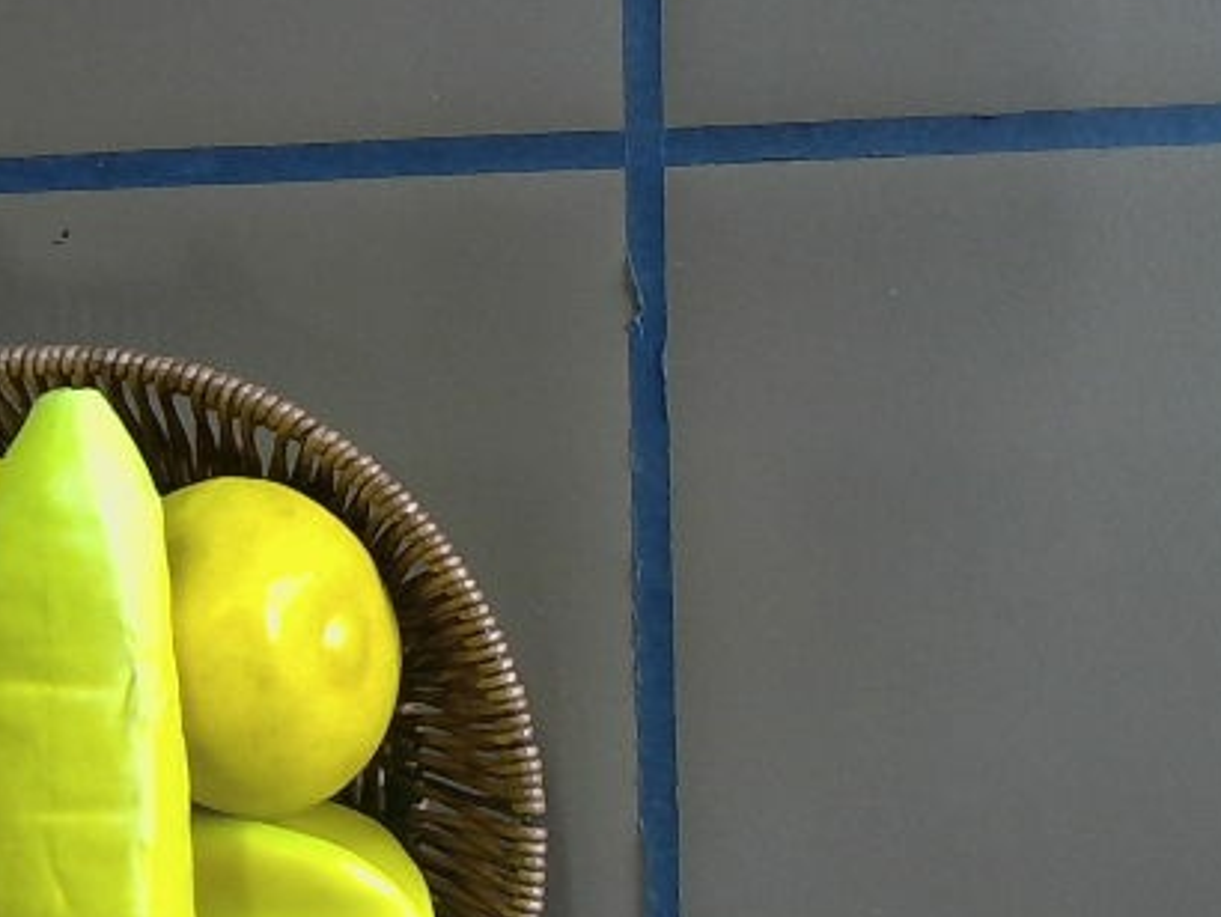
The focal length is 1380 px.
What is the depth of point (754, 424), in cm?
36.2
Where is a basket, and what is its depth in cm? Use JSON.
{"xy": [454, 784], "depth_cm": 34.7}
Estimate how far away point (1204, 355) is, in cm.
35.2
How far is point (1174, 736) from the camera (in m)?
0.353
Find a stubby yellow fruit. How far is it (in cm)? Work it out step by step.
Pixel: (287, 650)
Endpoints: (274, 485), (299, 808)
Size in pixels = √((299 − 274)² + (808 − 485)²) = 324 px
Physical size ≈ 7.3 cm
Distance from the camera = focal length × physical size / size in pixels = 1380 × 7.3 / 324 = 31.1 cm
